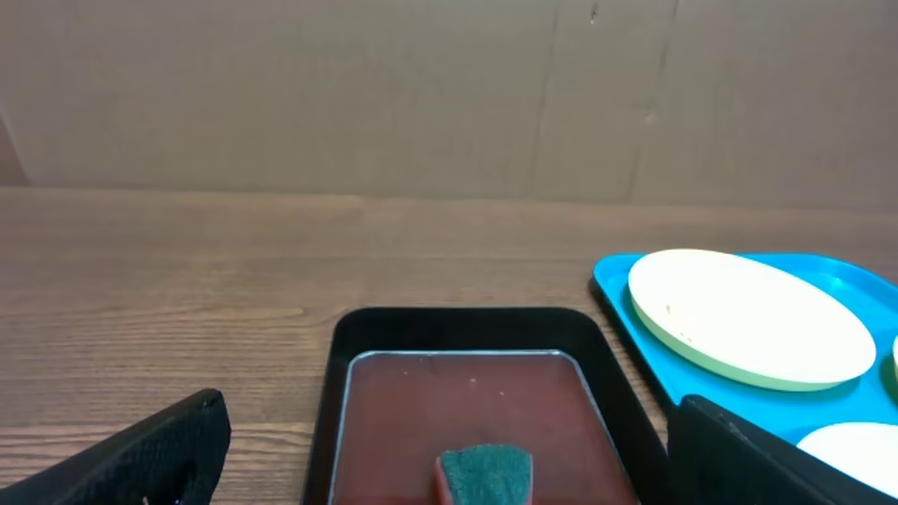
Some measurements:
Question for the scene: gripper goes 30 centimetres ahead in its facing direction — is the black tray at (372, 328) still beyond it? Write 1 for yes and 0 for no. 0
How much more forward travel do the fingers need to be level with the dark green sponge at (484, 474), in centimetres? 9.0
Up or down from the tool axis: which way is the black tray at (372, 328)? down
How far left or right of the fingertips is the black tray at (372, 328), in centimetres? left 5.7
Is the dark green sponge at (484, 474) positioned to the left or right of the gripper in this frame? right
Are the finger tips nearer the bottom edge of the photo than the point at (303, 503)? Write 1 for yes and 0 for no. 0
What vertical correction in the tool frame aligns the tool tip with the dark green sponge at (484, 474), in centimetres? down 13.4
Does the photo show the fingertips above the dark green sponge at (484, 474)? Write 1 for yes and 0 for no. 1
